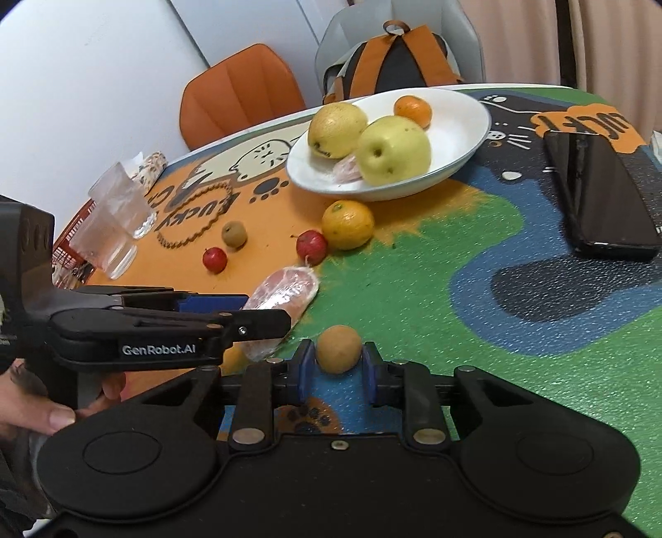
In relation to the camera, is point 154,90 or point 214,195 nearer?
point 214,195

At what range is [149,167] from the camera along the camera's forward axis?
617 mm

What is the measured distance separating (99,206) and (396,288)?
1.515ft

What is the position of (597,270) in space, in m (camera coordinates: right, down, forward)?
(0.172, -0.002, 0.152)

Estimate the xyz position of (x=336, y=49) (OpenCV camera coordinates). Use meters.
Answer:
(-0.008, -0.634, 0.705)

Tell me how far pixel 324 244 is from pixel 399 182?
75 mm

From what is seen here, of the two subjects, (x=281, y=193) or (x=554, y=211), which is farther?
(x=281, y=193)

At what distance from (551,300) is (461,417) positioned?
0.416ft

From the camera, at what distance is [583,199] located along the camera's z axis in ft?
0.570

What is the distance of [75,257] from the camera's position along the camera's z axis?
50.9 cm

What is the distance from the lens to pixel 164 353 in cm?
11.7

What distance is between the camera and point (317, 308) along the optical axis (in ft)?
0.729

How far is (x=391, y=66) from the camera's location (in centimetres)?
59.9

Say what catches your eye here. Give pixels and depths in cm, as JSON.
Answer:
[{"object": "backpack", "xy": [393, 58], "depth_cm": 59.7}, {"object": "orange chair", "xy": [240, 95], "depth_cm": 98.8}, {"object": "small tan round fruit", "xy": [338, 349], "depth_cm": 14.4}, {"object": "black phone", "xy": [596, 195], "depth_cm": 17.1}]

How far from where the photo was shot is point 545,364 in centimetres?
13.8

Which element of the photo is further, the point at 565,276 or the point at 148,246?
the point at 148,246

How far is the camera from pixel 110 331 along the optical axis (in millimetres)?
101

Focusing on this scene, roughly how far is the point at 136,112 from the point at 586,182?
3.950 feet
